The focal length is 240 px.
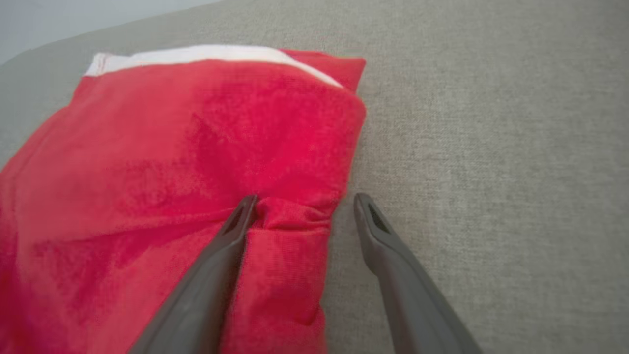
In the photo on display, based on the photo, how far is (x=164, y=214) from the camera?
0.330 ft

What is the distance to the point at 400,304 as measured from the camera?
66 mm

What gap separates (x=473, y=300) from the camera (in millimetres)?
87

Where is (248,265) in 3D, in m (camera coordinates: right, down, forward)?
(-0.022, 0.024, 0.080)

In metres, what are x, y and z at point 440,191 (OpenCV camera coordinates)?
(0.054, -0.002, 0.103)

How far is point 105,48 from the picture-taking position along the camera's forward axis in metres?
0.244

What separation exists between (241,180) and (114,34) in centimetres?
30.6

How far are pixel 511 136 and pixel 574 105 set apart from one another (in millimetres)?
35

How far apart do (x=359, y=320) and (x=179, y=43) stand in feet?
0.838

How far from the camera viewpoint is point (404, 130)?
0.389ft

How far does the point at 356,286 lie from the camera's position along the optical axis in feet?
0.318

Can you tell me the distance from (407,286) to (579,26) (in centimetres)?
18.0

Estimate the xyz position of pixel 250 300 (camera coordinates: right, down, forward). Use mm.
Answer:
(-21, 33, 75)

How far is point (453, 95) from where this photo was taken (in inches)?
4.75

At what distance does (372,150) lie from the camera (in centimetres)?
11.8

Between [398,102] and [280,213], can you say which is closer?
[280,213]

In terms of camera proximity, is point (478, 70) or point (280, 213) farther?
point (478, 70)

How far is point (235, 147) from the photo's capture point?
0.335ft

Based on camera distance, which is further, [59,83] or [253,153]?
[59,83]

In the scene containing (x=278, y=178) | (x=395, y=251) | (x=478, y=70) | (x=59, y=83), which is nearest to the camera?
(x=395, y=251)

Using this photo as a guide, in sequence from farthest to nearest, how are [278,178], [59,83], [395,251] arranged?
[59,83]
[278,178]
[395,251]

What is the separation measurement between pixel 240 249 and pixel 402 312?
5.4cm

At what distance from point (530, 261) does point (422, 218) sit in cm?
4.1
